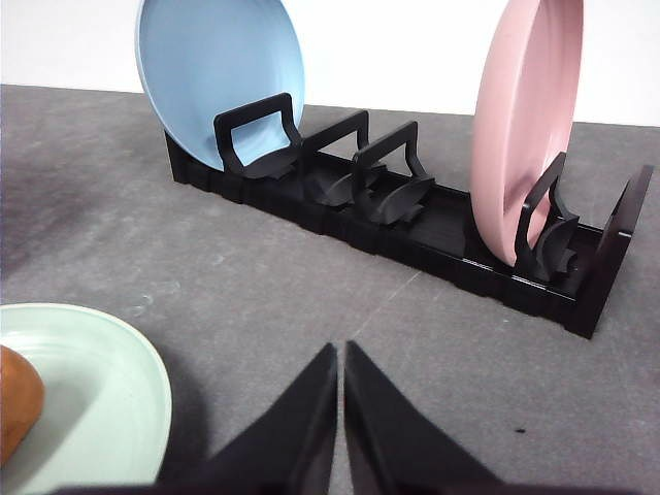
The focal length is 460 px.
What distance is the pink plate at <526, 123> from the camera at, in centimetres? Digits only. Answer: 36.2
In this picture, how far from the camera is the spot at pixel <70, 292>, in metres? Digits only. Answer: 0.330
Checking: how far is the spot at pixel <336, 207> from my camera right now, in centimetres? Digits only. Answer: 40.9
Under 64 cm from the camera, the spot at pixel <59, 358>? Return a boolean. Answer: true
